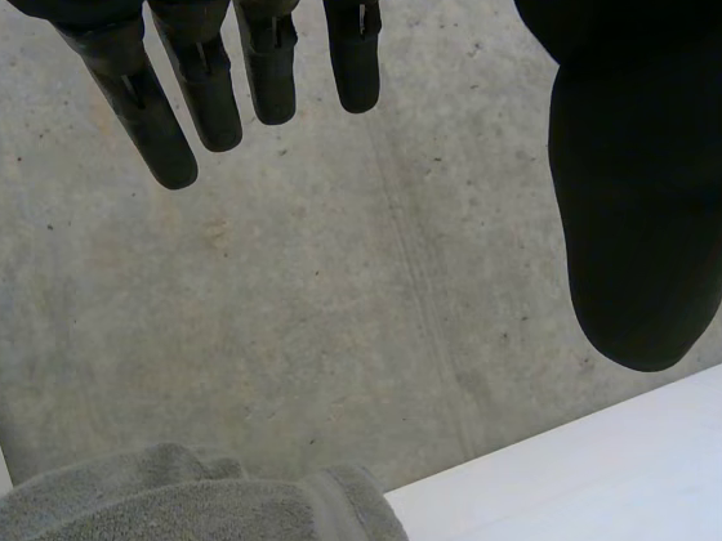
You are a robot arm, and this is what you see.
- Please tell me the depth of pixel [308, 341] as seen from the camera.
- I'd estimate 68.6 cm.
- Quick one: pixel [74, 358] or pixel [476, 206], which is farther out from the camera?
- My answer is pixel [476, 206].
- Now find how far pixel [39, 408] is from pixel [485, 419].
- 59.1 cm or so.
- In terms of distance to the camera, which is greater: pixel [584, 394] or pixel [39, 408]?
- Pixel [584, 394] lies farther out.
